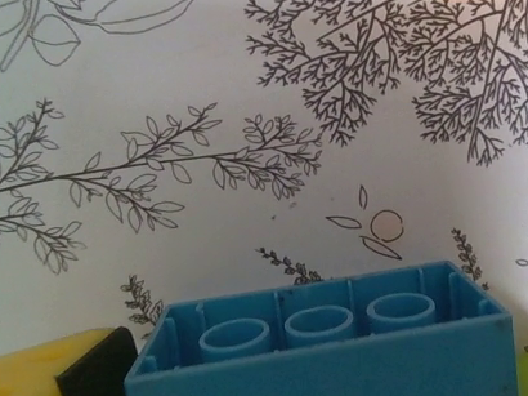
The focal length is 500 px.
[request] Depth reading at the blue brick in cm? Round it. Write numbers in words.
[reply] eight centimetres
